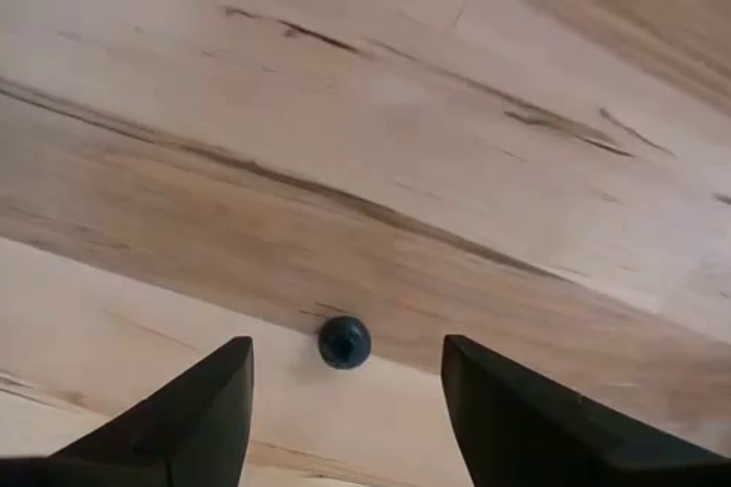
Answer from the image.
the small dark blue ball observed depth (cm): 14.3
